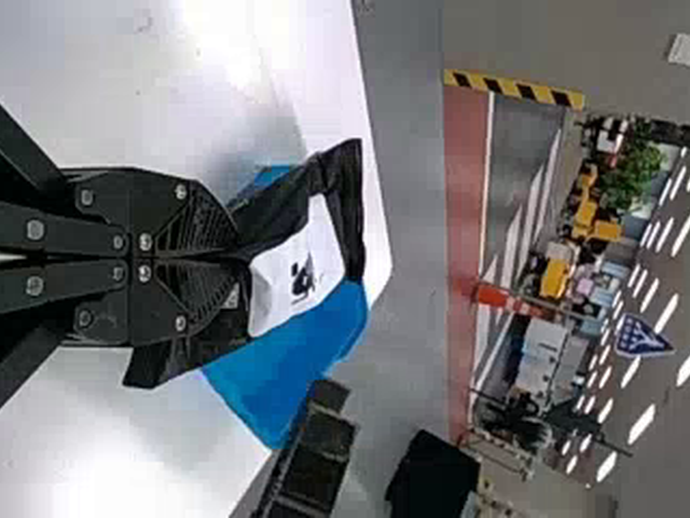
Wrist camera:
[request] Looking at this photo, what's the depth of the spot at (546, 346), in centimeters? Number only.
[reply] 827.0
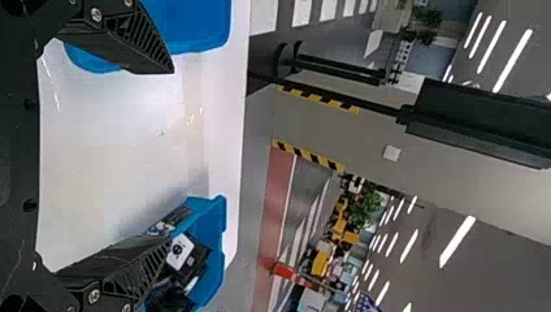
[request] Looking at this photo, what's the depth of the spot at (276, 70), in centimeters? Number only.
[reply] 250.8
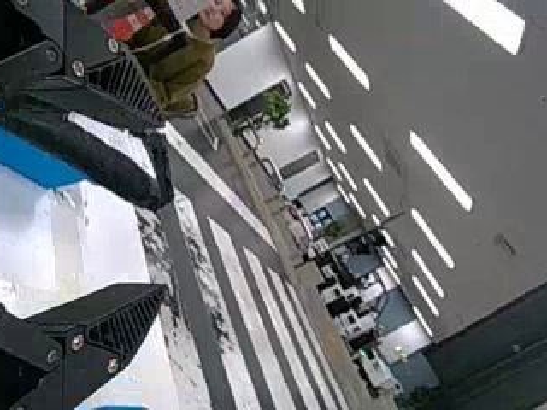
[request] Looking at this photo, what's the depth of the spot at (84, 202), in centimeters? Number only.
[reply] 60.6
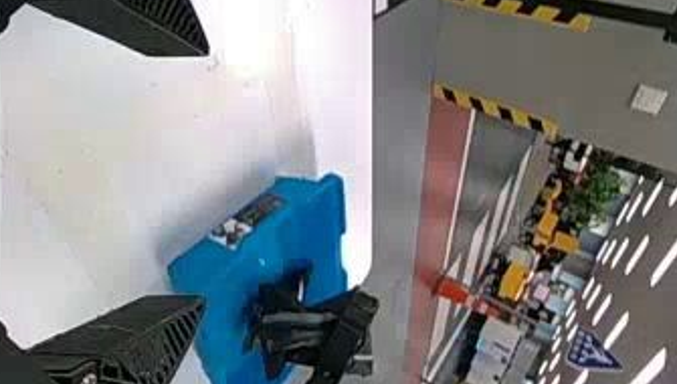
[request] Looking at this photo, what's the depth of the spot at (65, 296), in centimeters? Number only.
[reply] 38.2
